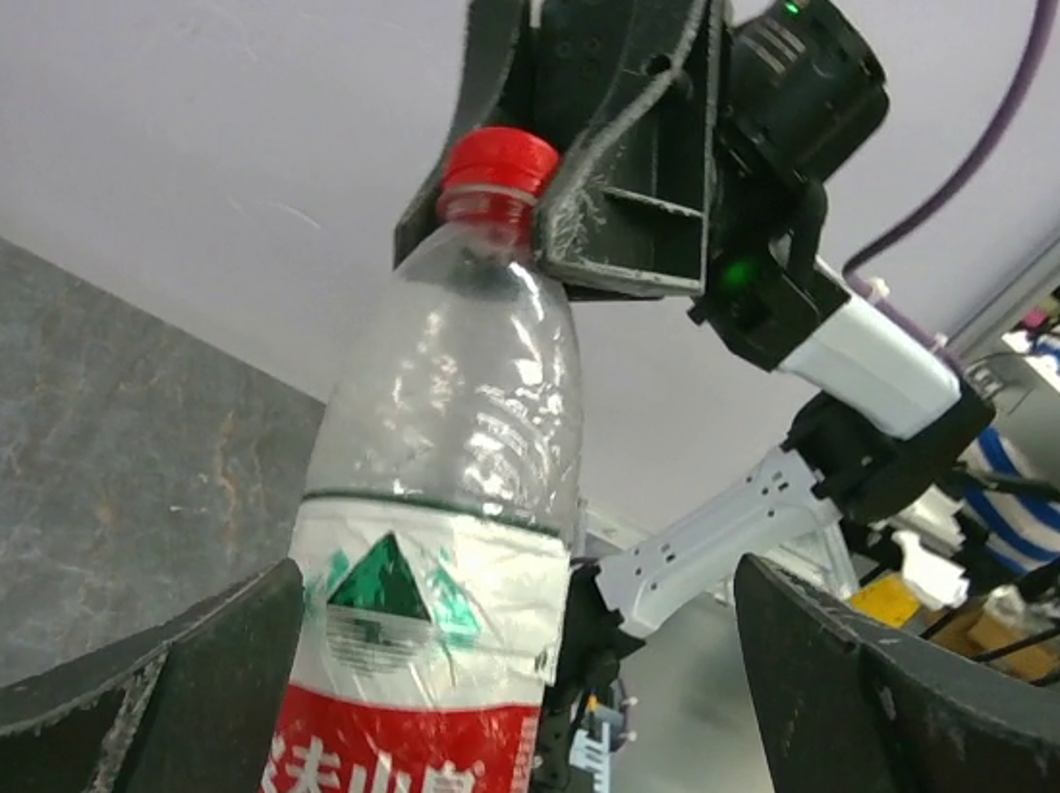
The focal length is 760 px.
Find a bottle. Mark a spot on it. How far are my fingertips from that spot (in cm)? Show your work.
Where the fingertips would meet: pixel (514, 560), depth: about 14.9 cm
Bottle: pixel (441, 510), depth: about 15.1 cm
Ahead = object depth - fingertip depth = 15.1 - 14.9 = 0.2 cm
Right of the fingertips: about -1.5 cm
Down from the fingertips: about -1.0 cm
Straight-line distance = sqrt(ahead^2 + right^2 + down^2) = sqrt(0.2^2 + (-1.5)^2 + (-1.0)^2) = 1.8 cm
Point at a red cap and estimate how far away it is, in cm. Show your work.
Location: (497, 155)
Edge pixels: (453, 155), (556, 164)
Size in pixels = sqrt((556 - 453)^2 + (164 - 155)^2) = 103 px
Physical size: about 2.7 cm
Distance from the camera = focal length * physical size / size in pixels = 760 * 2.7 / 103 = 19.9 cm
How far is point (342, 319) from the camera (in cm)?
85.6
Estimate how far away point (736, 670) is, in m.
0.905
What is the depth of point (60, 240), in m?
0.826
